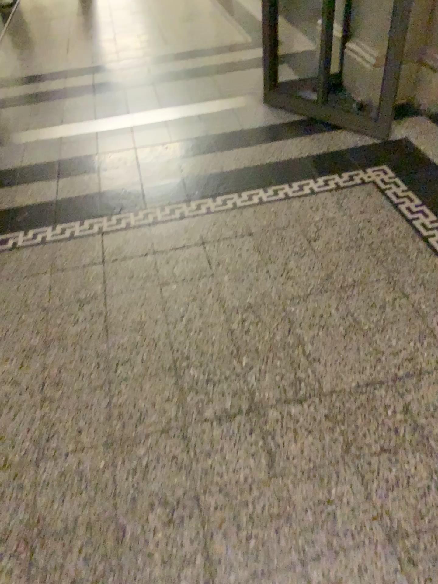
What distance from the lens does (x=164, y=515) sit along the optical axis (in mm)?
1160

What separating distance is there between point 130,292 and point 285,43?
108 inches

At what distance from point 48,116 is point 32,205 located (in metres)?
1.05

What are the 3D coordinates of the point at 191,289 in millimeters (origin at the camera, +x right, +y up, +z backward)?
(-95, -14, -1740)

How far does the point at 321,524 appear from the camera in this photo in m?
1.12

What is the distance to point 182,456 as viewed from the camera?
127 centimetres

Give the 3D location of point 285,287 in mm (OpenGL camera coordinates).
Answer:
(237, -6, -1708)

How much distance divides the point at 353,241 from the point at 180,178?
91 cm

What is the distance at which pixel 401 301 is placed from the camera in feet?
5.30

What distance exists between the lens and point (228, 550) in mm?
1092

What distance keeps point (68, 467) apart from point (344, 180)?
165 cm

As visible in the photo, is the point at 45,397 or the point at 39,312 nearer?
the point at 45,397

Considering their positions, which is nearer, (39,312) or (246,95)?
(39,312)

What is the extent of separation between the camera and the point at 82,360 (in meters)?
1.54

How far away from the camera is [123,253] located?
193 centimetres

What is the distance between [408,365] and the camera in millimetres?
1421

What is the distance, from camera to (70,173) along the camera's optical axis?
246 centimetres

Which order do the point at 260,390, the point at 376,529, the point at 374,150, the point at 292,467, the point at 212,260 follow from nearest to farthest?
the point at 376,529 < the point at 292,467 < the point at 260,390 < the point at 212,260 < the point at 374,150

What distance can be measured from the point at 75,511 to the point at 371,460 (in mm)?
746

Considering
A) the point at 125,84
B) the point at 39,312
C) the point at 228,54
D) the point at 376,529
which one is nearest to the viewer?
the point at 376,529

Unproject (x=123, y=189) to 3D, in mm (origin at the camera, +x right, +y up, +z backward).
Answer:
(-450, 458, -2299)

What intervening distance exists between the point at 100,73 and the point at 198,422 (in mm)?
3058

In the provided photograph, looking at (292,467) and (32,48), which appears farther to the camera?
(32,48)
